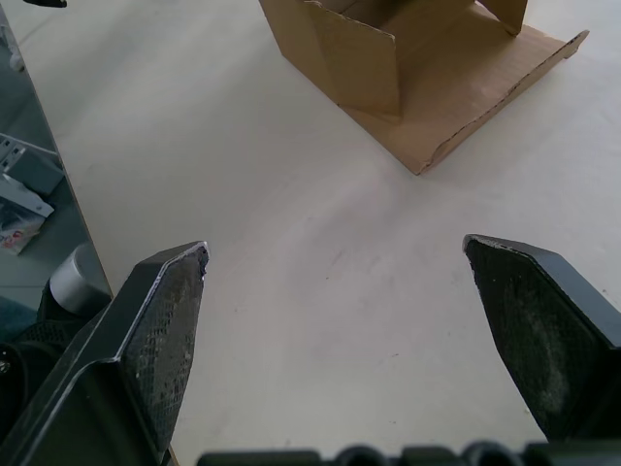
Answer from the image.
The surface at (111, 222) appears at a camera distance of 21.3 cm.
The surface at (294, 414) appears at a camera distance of 13.8 cm.
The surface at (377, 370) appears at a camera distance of 13.7 cm.
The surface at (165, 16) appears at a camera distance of 28.8 cm.
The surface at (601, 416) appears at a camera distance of 6.1 cm.
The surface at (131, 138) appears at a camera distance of 23.8 cm.
